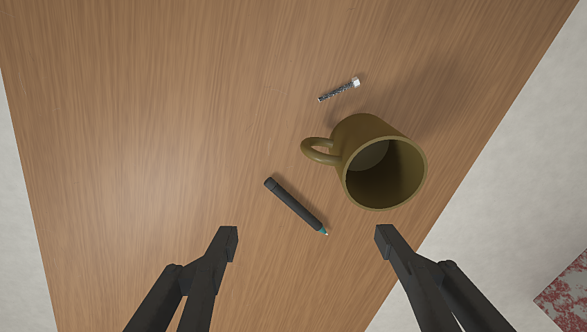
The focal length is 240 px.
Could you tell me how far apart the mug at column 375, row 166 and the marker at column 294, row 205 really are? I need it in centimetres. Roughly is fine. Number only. 11
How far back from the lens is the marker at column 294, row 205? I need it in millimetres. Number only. 303
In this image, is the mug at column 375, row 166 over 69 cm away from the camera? no
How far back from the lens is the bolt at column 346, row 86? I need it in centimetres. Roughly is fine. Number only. 25
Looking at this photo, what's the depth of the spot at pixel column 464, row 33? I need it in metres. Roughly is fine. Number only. 0.24
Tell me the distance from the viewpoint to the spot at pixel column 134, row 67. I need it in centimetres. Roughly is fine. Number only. 25
